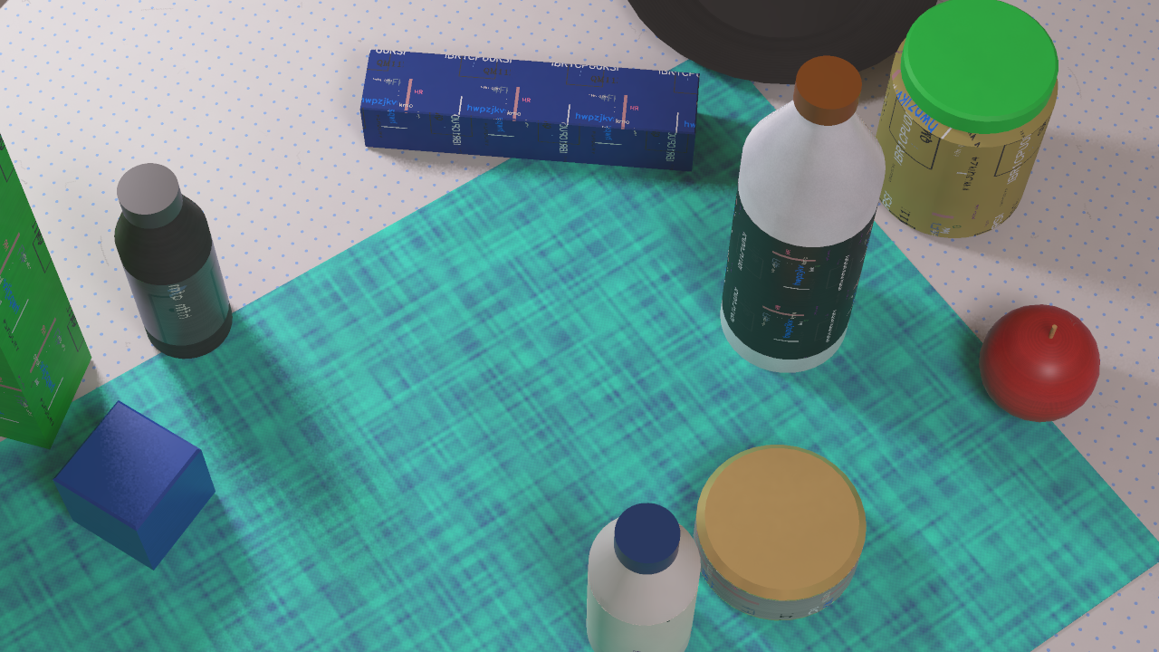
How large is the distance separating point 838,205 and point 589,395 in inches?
7.73

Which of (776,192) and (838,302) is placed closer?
(776,192)

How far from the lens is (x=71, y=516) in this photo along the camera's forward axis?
1.057 m

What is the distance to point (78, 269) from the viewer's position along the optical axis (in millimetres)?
1139

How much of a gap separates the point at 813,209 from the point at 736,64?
0.239 m

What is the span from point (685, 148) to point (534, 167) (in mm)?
88

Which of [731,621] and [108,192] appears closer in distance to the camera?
[731,621]

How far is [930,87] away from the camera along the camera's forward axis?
106.4cm

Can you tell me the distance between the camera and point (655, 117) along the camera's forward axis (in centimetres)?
114.5

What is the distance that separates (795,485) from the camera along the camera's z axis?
1039mm

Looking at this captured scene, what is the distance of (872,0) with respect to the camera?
1227 mm

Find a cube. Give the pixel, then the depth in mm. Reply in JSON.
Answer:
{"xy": [135, 484], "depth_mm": 1017}

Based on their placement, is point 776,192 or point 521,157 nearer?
point 776,192

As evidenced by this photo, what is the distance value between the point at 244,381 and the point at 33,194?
175 mm

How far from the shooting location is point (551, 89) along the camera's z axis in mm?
1154

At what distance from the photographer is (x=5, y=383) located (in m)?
1.023

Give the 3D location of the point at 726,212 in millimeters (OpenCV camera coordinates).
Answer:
(83, -64, 1161)

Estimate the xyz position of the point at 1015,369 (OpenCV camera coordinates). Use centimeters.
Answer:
(22.3, 2.2, 105.8)

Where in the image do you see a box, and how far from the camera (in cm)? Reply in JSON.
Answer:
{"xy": [530, 110], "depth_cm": 114.7}
